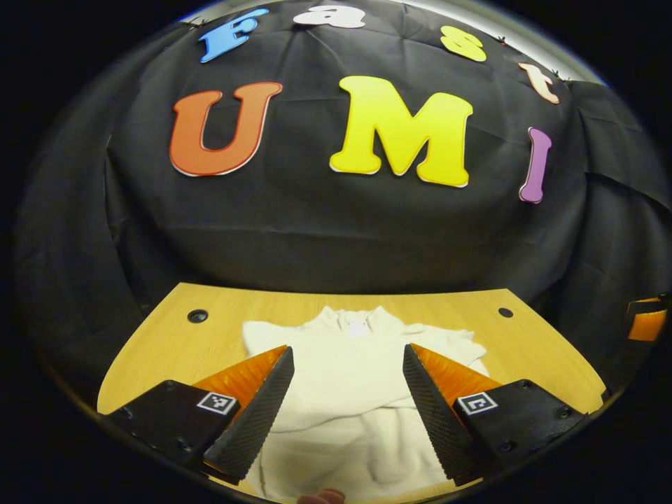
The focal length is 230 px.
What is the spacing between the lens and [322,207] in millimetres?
497

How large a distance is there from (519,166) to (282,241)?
0.70 meters

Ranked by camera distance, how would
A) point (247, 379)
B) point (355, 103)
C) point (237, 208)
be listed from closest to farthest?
point (247, 379) < point (355, 103) < point (237, 208)

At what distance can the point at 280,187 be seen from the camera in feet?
1.56

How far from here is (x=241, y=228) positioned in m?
0.51

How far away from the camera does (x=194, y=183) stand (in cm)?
45.4

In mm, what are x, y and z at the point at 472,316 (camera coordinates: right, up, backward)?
(349, -191, -478)

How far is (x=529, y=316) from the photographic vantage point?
45.1cm

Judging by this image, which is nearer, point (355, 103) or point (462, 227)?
point (355, 103)

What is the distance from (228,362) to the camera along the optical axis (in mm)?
310

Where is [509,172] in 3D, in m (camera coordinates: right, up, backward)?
(0.469, 0.255, -0.441)

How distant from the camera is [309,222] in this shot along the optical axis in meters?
0.51

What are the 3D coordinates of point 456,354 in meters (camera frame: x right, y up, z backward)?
(0.214, -0.211, -0.321)

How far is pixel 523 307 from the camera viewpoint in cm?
50.0

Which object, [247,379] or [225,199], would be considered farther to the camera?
[225,199]

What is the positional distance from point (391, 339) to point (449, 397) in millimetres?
344

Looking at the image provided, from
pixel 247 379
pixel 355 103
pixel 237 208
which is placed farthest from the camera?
pixel 237 208

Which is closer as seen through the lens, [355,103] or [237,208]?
[355,103]

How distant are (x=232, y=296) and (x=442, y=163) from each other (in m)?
0.63

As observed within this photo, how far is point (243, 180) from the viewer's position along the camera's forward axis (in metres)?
0.47

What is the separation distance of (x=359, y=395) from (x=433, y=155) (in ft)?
1.85

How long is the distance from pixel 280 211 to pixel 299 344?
0.33m

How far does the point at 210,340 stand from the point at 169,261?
0.35 m
